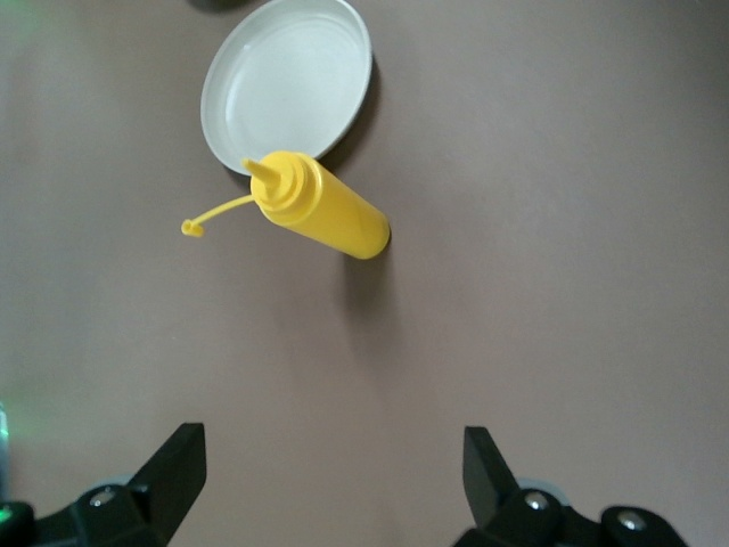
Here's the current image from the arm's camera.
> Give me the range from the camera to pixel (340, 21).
43.3 centimetres.
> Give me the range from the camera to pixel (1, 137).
66.3 centimetres.
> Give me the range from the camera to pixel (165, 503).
12.0 centimetres.
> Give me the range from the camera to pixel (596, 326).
31.5 centimetres.
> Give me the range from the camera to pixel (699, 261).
29.8 centimetres.
